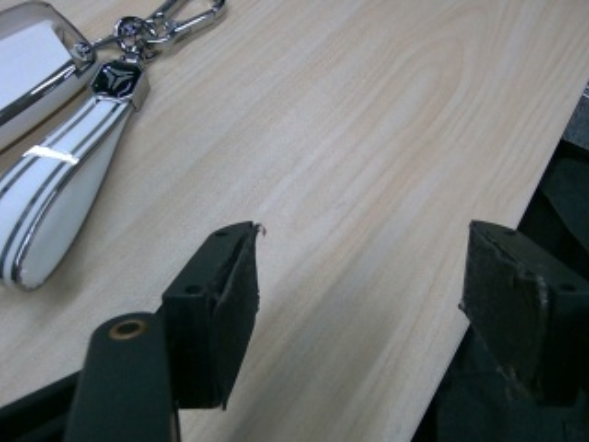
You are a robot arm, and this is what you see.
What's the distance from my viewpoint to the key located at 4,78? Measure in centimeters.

About 14 cm from the camera.

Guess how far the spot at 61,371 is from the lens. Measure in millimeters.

About 115 mm from the camera.

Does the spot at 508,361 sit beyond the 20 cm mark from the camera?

No

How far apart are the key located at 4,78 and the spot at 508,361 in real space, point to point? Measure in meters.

About 0.17 m apart.

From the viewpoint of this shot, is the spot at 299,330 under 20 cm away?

Yes

